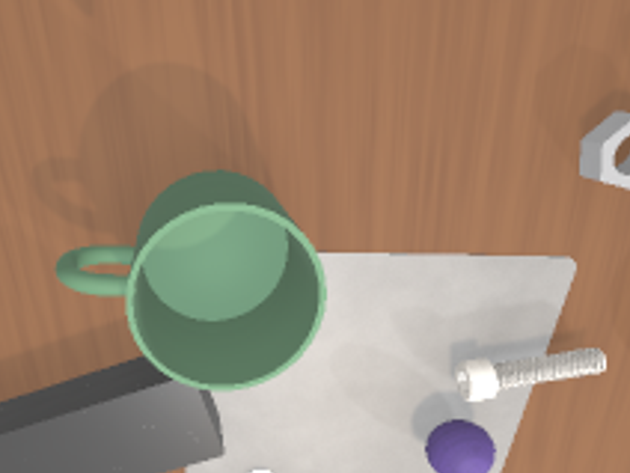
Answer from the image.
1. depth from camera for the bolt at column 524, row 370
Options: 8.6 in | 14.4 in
14.4 in
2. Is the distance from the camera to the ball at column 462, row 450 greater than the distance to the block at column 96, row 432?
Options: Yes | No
Yes
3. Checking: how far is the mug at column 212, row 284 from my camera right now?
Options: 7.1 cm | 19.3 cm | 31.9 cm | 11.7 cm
31.9 cm
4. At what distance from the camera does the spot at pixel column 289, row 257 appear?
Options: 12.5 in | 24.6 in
12.5 in
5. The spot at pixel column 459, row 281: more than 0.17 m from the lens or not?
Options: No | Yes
Yes
